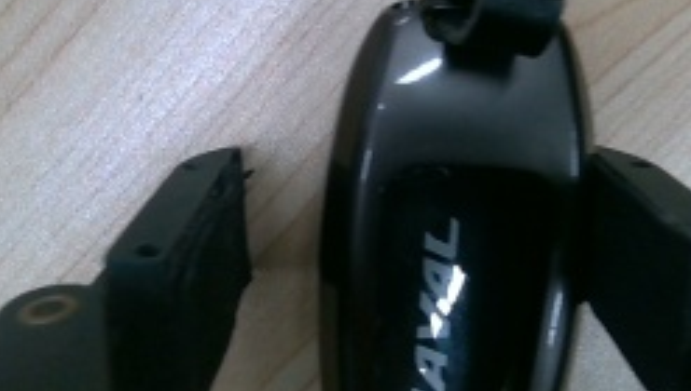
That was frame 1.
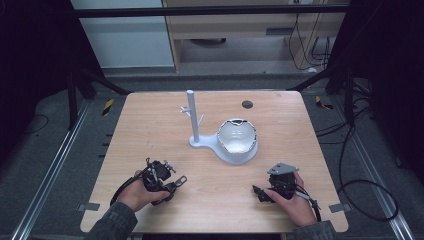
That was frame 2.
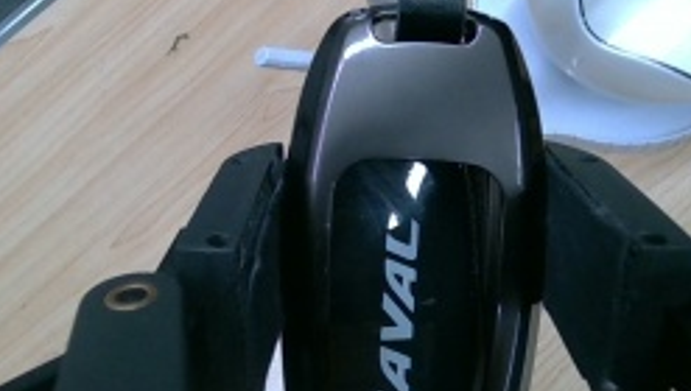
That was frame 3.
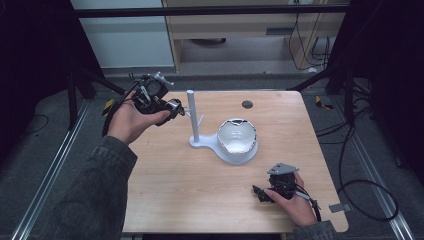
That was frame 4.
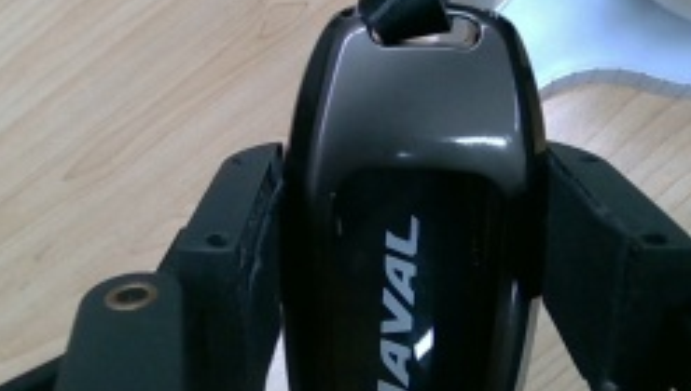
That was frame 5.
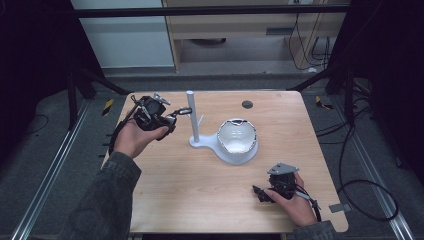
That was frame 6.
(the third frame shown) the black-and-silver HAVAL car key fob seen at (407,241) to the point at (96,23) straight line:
0.401 m
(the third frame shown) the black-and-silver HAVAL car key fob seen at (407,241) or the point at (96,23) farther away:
the point at (96,23)
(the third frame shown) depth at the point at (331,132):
0.094 m
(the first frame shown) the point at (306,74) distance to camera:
0.104 m
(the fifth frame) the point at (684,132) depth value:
0.279 m
